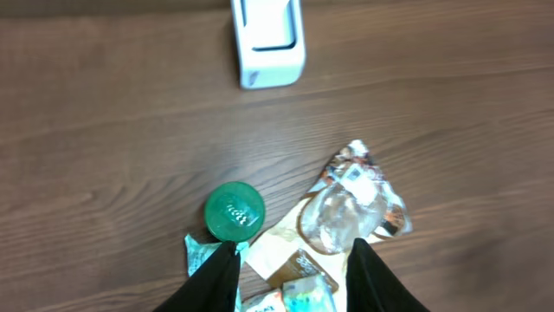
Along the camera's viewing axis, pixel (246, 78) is 39.0 centimetres out.
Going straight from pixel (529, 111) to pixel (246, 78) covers 53.9 centimetres.
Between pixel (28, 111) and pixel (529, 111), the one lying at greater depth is pixel (529, 111).
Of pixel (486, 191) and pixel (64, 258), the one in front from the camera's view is pixel (64, 258).
